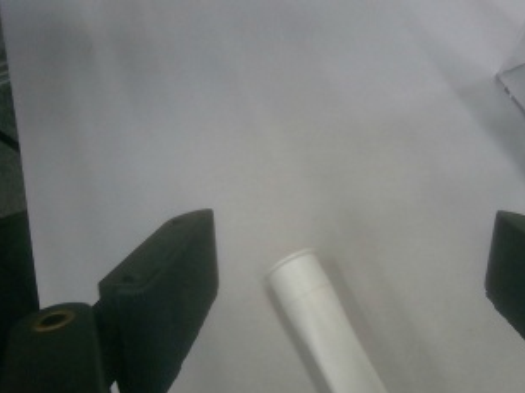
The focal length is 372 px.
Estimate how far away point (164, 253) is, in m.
0.075
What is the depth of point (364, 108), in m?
0.222
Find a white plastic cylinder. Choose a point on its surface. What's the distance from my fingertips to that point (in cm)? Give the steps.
Where the fingertips would meet: at (346, 233), depth: about 11.2 cm
White plastic cylinder: at (329, 328), depth: about 15.2 cm
Ahead = object depth - fingertip depth = 15.2 - 11.2 = 4.0 cm
Right of the fingertips: about -0.4 cm
Down from the fingertips: about 4.2 cm
Straight-line distance = sqrt(ahead^2 + right^2 + down^2) = sqrt(4.0^2 + (-0.4)^2 + 4.2^2) = 5.8 cm
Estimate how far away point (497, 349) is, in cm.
16.8
